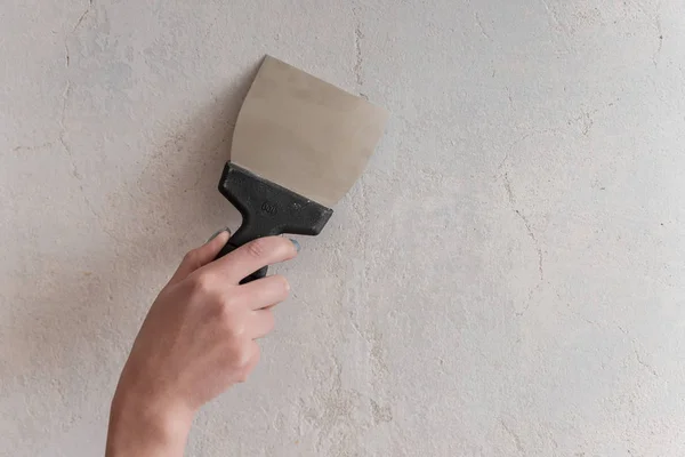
how wide the putty knife at pixel (x=295, y=152) is in centimetres? Answer in JSON. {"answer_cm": 9.7}
how wide the black handle at pixel (x=267, y=210) is in centimetres? Answer in JSON. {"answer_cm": 8.1}
dist the black handle at pixel (x=267, y=210) to the putty knife at pixel (x=295, y=152) in centimetres? Answer in JSON. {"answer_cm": 5.0}
How far is the black handle at pixel (x=267, y=210) from where the picture was taken in centimetres? Answer in JSON. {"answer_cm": 69.7}
